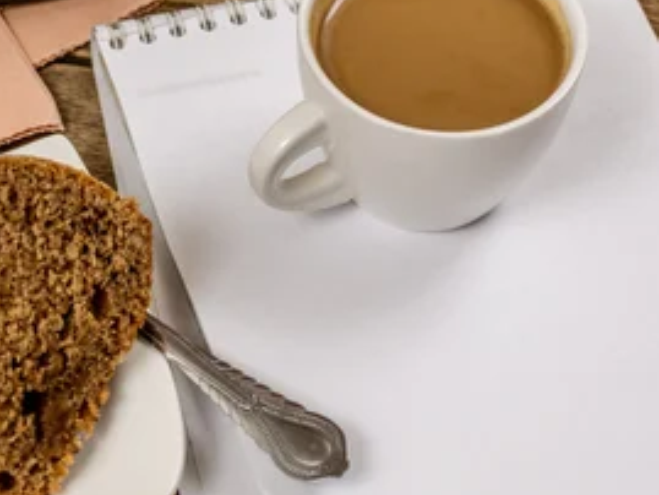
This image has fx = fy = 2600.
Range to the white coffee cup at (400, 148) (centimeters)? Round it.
approximately 63 cm

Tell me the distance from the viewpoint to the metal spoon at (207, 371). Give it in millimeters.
approximately 639 mm

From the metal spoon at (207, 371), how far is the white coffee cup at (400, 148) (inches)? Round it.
approximately 3 in

